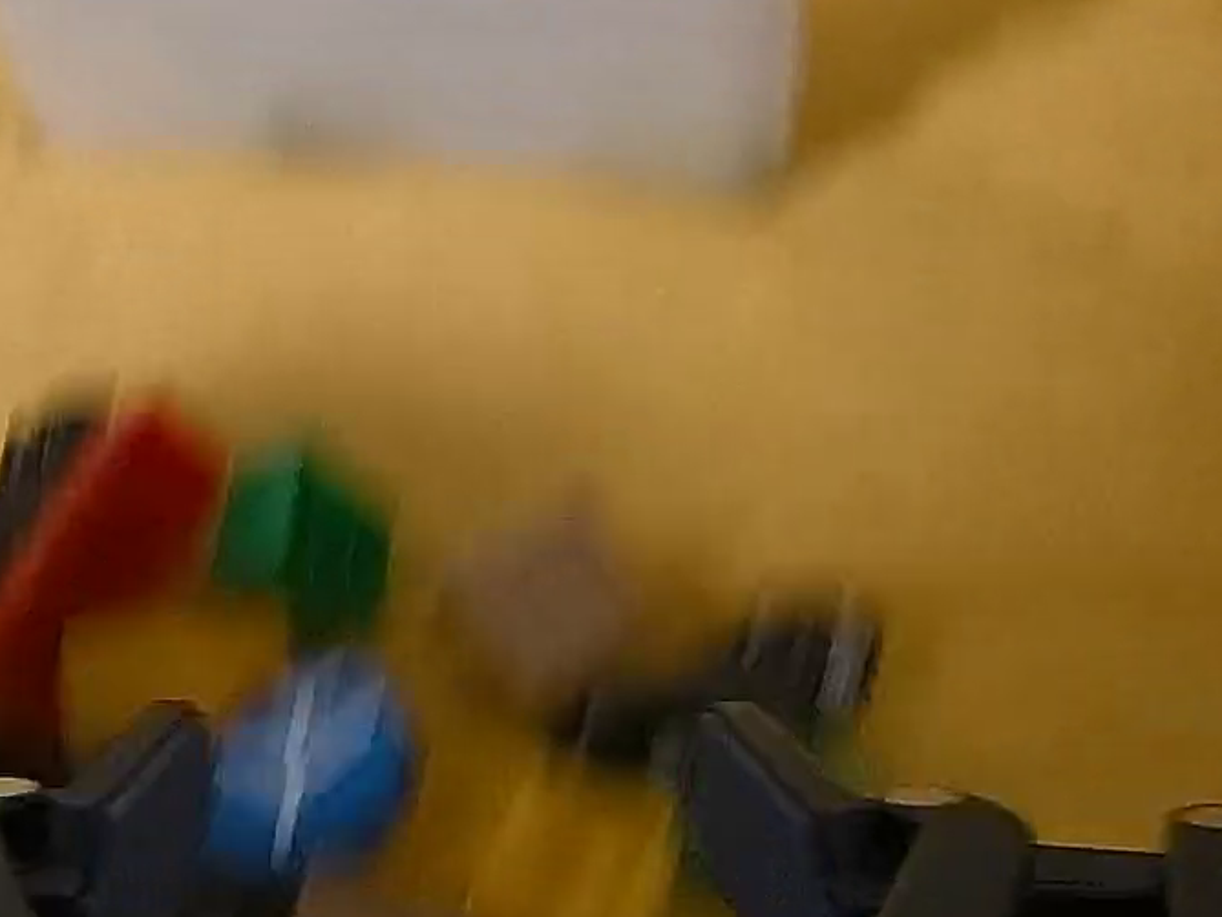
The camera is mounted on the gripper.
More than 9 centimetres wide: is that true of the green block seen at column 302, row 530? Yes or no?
no

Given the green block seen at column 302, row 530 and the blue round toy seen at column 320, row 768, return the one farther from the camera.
Between the green block seen at column 302, row 530 and the blue round toy seen at column 320, row 768, the more distant from the lens is the green block.

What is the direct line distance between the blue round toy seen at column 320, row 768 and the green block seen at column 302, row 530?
As the crow flies, the blue round toy seen at column 320, row 768 to the green block seen at column 302, row 530 is 0.060 metres.

